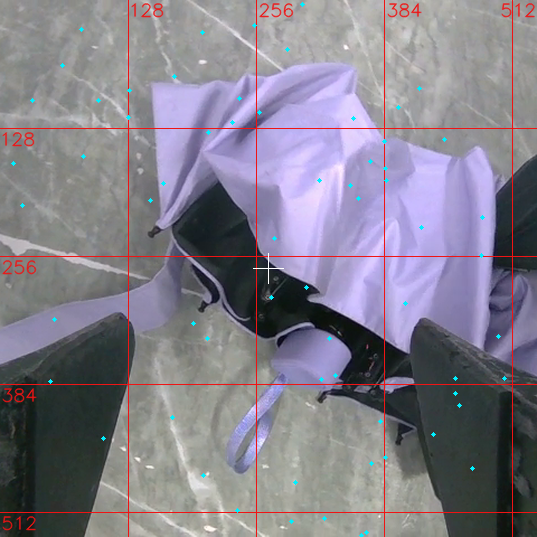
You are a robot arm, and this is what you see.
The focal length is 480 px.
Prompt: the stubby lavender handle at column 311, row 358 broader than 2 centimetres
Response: Yes.

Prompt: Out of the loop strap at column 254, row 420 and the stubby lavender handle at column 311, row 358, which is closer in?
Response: The stubby lavender handle.

